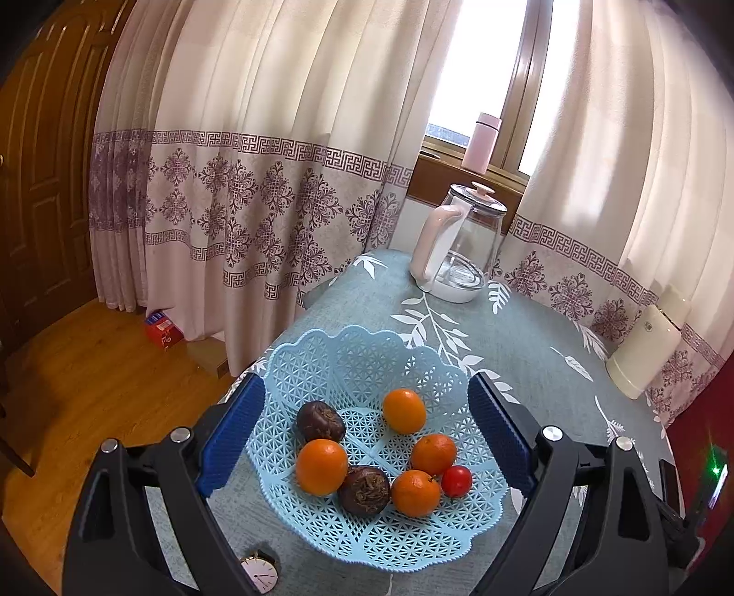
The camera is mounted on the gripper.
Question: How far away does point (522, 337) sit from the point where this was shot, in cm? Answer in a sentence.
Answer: In this image, the depth of point (522, 337) is roughly 44.2 centimetres.

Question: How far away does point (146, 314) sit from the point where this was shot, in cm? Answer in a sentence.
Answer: In this image, the depth of point (146, 314) is roughly 104.3 centimetres.

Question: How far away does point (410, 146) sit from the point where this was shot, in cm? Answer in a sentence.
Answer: In this image, the depth of point (410, 146) is roughly 58.6 centimetres.

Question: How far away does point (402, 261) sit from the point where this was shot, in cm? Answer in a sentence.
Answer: In this image, the depth of point (402, 261) is roughly 56.3 centimetres.

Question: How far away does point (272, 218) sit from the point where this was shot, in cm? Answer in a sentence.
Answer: In this image, the depth of point (272, 218) is roughly 70.0 centimetres.

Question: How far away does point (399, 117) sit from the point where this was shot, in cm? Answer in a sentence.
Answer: In this image, the depth of point (399, 117) is roughly 53.6 centimetres.

